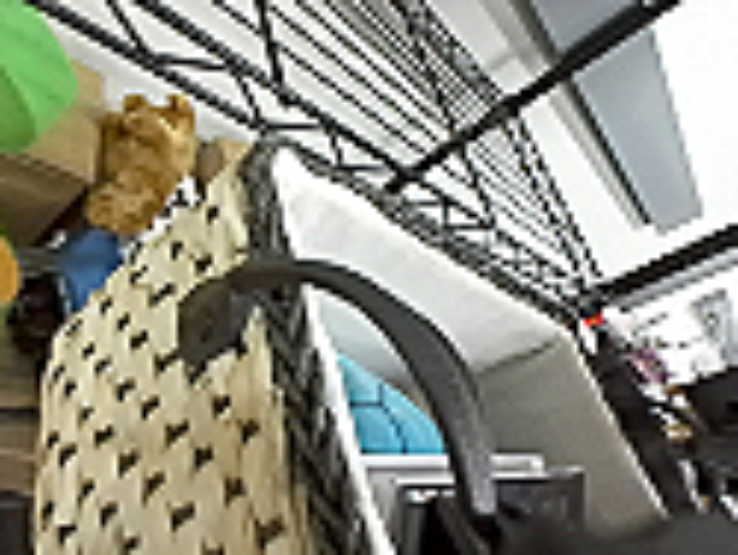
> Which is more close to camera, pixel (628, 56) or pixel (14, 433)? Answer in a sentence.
It looks like pixel (14, 433) is nearer.
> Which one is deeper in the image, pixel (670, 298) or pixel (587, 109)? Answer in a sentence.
Pixel (670, 298) is farther.
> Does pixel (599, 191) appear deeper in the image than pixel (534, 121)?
Yes.
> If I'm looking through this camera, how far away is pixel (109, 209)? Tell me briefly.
Maybe 50.5 centimeters.
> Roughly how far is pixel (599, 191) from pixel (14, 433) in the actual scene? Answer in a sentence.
It comes to 119.2 centimeters.
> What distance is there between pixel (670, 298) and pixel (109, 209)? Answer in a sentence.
The distance is about 213.7 centimeters.
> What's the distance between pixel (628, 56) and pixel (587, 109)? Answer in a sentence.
I'd say 14.2 centimeters.
